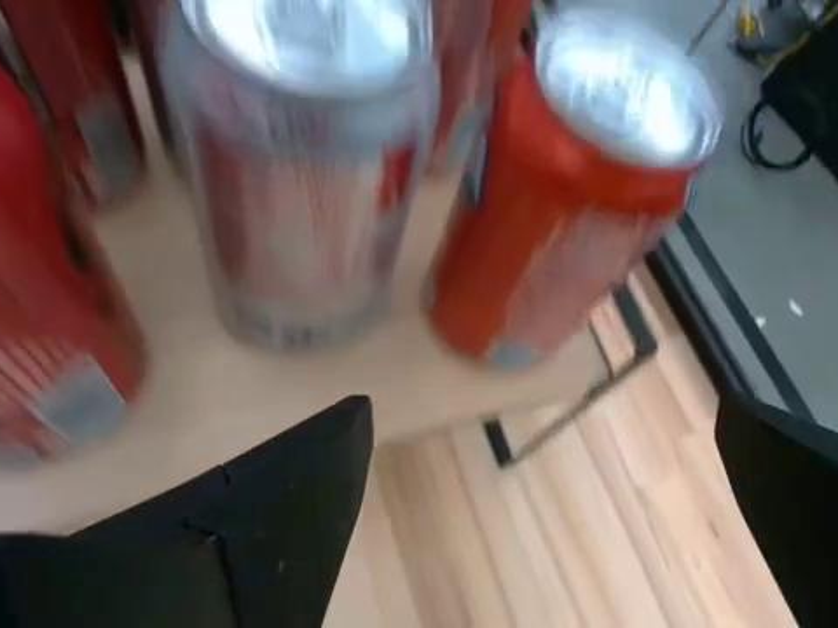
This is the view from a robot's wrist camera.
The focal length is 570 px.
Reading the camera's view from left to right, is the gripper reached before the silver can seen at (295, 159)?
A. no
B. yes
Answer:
A
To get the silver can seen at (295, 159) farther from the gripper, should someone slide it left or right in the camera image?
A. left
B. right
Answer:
A
